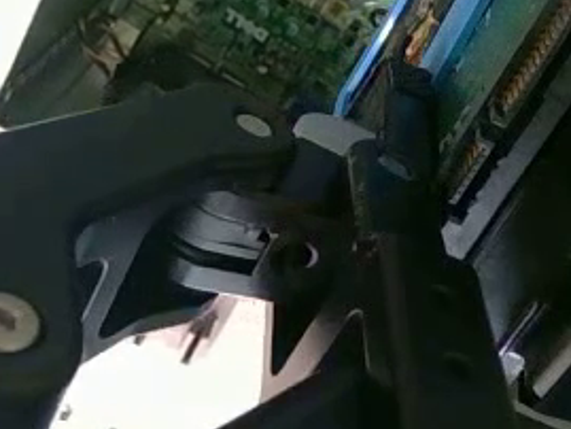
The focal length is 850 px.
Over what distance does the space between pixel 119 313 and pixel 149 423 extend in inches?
25.00

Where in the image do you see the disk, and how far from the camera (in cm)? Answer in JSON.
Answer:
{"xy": [529, 9], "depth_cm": 11.8}

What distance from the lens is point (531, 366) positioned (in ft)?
0.431

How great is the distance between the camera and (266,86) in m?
0.504

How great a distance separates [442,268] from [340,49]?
404mm

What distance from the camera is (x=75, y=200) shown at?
0.290 ft

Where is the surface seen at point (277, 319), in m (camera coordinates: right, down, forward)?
(-0.001, 0.013, 0.109)

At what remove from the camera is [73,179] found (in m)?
0.091

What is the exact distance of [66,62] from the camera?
0.427 m

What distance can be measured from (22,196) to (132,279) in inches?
0.93

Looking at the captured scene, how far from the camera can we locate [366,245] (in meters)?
0.101

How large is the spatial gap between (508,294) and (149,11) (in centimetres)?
39.7

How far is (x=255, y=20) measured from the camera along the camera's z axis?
1.586ft

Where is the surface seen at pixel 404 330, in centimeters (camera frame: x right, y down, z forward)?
(1.2, 1.1, 8.2)

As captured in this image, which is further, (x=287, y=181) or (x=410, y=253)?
(x=287, y=181)

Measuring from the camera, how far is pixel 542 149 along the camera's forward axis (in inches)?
4.65
